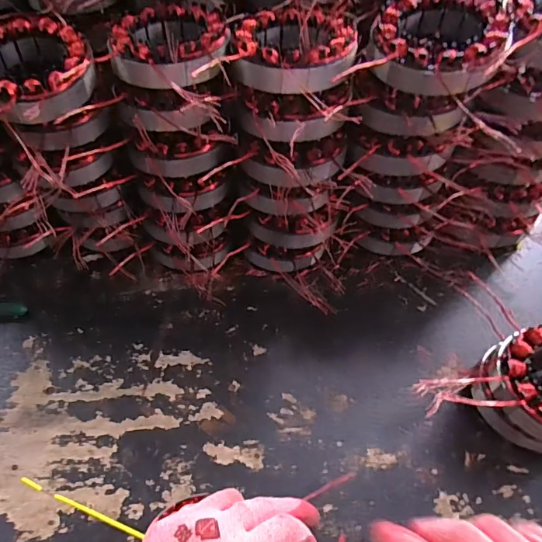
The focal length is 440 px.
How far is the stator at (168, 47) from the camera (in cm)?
31.7
